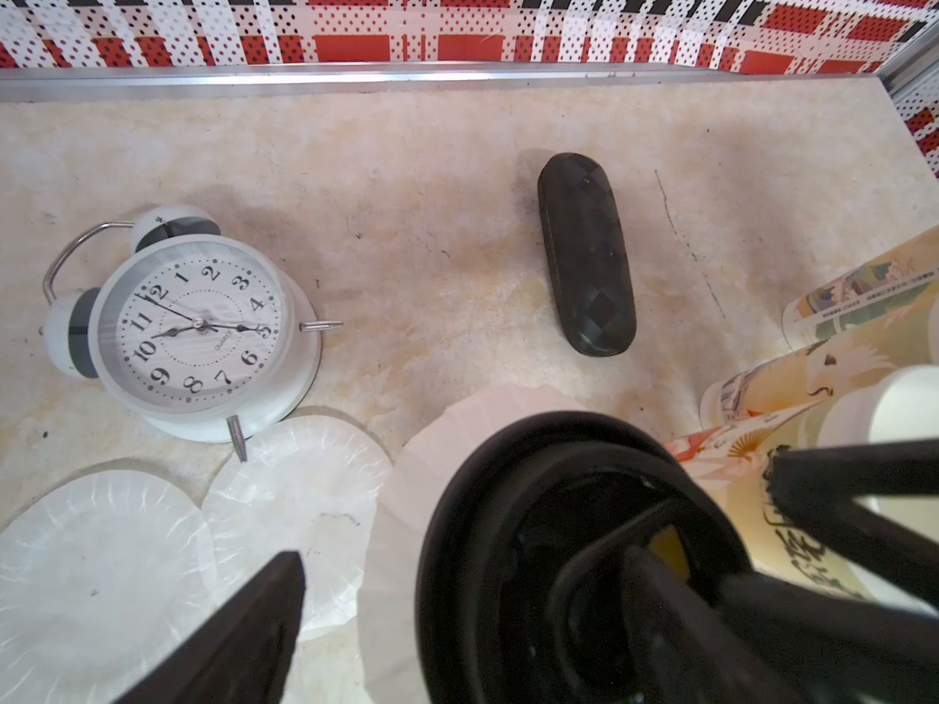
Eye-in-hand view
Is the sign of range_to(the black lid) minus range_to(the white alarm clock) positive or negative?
negative
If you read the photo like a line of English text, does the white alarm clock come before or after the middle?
before
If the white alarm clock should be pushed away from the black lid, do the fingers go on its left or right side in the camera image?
right
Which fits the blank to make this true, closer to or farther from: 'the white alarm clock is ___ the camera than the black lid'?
farther from
